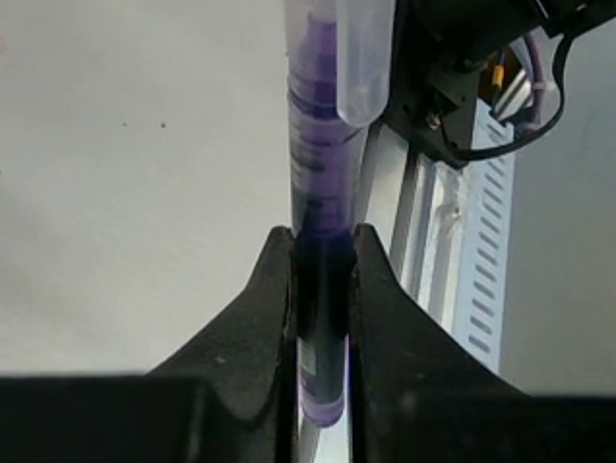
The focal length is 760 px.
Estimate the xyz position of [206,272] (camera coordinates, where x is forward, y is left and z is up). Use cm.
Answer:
(32.2, 4.2, -1.6)

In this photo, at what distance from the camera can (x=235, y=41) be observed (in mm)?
371

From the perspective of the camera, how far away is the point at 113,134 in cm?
31.1

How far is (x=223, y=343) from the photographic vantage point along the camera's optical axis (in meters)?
0.092

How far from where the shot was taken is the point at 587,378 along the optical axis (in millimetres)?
477

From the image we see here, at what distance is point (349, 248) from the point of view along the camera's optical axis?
12.2 cm

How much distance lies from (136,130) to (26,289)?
0.083 meters

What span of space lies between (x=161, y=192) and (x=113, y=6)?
8.7cm

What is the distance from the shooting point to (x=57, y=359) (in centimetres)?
27.2

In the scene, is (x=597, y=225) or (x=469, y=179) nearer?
(x=469, y=179)

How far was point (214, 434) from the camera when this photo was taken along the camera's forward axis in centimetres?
4.2

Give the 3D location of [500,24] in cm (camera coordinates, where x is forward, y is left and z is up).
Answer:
(43.2, -11.3, 12.1)

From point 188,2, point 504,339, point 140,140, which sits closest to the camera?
point 140,140

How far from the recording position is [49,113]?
29.5cm

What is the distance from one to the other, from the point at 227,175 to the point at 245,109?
0.038m

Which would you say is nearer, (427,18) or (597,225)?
(427,18)

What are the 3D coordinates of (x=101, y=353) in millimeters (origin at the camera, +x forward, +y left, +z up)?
(283, 74, -43)

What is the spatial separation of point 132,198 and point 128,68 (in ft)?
0.195

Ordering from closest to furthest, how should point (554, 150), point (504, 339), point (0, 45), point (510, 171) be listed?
point (0, 45)
point (504, 339)
point (510, 171)
point (554, 150)

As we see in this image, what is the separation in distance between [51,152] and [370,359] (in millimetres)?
236

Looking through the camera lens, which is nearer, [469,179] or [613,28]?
[469,179]

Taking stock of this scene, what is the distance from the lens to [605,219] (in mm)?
554

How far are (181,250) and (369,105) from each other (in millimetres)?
231
